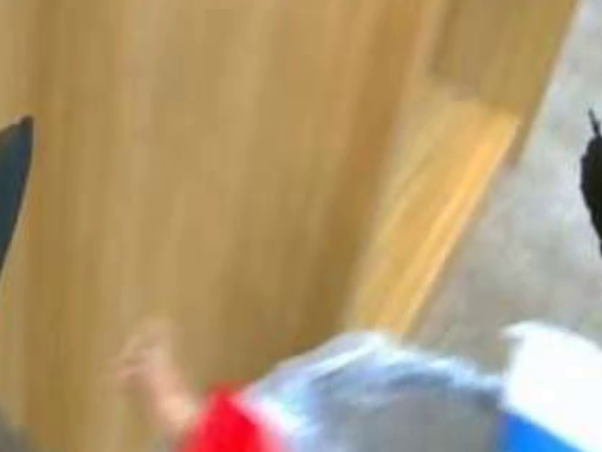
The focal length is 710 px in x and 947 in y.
**Question:** Please report the distance between the lens and the spot at pixel (370, 32). [millimeters] Leave out the unit.
**Answer:** 274

**Question:** Please report the distance between the lens and the spot at pixel (58, 389). [millimeters] Leave out the unit.
**Answer:** 483

**Question:** Could you estimate how far the spot at pixel (224, 150) is from the camera, in millimeters? Leave out the unit.
**Answer:** 335

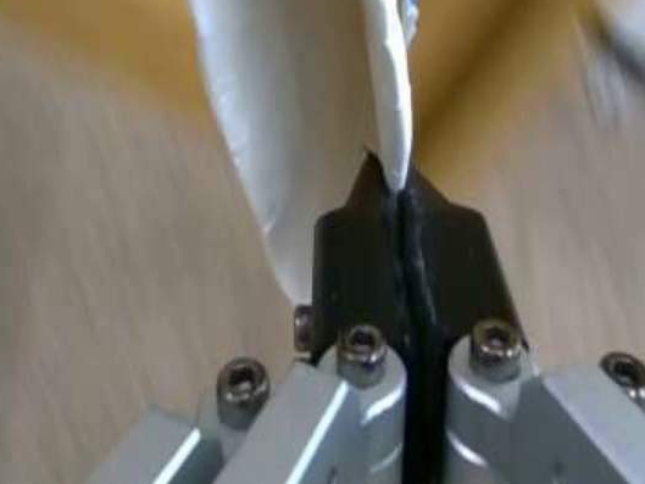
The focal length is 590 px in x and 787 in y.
**Question:** Please report the distance between the lens and the spot at pixel (153, 248). [millimeters] Leave out the unit.
**Answer:** 448

**Question:** Please report the distance between the lens and the spot at pixel (0, 95). [millimeters] Leave out the unit.
**Answer:** 437

**Question:** Could you estimate how far the spot at pixel (199, 343) is from the camera, in millimeters? Leave out the unit.
**Answer:** 432

